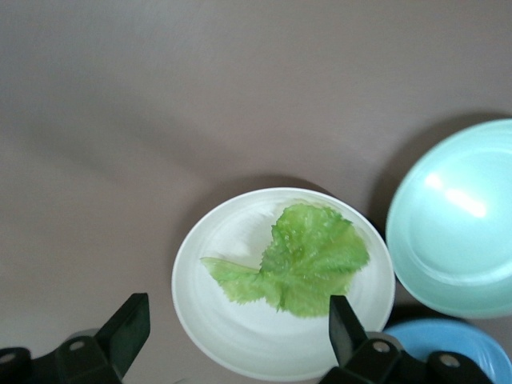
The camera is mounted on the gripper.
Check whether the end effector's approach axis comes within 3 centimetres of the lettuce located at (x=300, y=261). No.
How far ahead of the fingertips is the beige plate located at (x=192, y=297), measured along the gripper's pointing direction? Approximately 16.3 centimetres.
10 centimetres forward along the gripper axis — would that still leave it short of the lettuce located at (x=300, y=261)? Yes.
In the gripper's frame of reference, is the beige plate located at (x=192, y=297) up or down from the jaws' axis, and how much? 6.2 centimetres down.
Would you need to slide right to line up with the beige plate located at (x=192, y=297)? No.
